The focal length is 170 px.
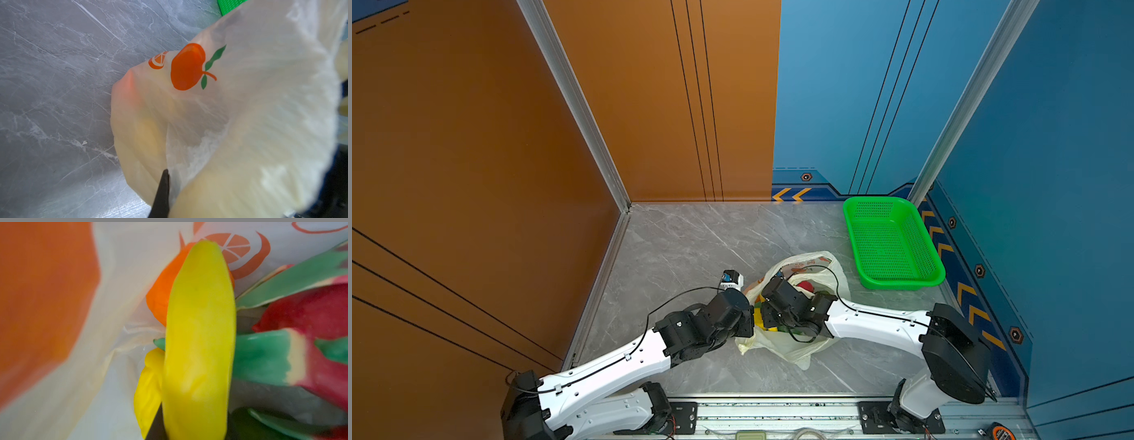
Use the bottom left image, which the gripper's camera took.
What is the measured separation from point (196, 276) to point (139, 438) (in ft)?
0.603

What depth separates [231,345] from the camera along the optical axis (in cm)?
6.9

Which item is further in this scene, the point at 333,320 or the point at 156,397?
the point at 156,397

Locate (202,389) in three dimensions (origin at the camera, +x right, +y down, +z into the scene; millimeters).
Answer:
(11, 20, 66)

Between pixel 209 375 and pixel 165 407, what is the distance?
0.022 meters

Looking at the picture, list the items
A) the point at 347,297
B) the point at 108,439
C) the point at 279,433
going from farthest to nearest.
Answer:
the point at 108,439 > the point at 279,433 > the point at 347,297

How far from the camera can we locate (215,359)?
66 mm

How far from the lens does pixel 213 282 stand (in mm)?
67

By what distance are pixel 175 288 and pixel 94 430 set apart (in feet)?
0.697

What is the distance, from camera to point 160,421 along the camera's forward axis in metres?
0.082

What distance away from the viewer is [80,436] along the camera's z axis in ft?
0.755

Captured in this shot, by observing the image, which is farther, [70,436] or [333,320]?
[70,436]

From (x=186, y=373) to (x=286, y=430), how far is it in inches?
3.18

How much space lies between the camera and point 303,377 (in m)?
0.080

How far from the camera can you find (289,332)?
0.256ft

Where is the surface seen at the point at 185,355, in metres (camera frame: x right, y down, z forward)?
(0.005, 0.008, 0.067)

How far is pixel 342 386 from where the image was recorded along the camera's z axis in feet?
0.233

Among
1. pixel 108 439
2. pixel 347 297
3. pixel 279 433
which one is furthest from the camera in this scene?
pixel 108 439

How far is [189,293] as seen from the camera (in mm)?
67

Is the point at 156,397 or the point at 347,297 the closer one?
the point at 347,297

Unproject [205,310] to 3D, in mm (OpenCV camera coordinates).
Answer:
(13, -8, 66)

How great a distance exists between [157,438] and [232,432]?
3.0cm
